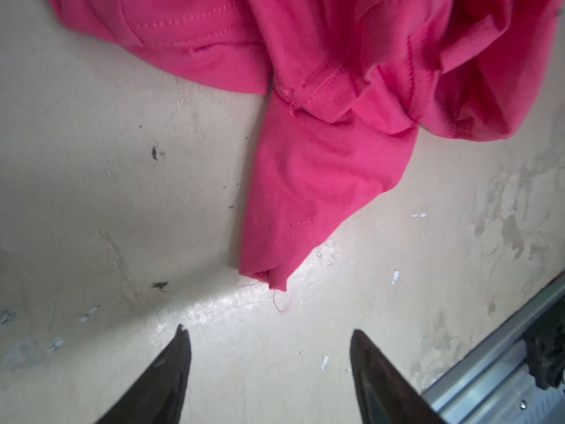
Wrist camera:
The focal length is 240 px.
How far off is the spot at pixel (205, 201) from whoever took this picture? The spot at pixel (205, 201) sits about 5.1 inches away.
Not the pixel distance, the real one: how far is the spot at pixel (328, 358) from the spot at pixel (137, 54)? ~8.1 inches
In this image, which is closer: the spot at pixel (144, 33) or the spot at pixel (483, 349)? the spot at pixel (144, 33)
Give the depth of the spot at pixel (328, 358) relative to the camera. It's about 6.8 inches away.
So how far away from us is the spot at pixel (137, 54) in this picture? 4.3 inches from the camera.
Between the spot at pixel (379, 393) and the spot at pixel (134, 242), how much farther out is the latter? 1.8 inches farther.
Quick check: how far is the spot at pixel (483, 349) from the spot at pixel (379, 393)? The distance is about 10.0 inches.
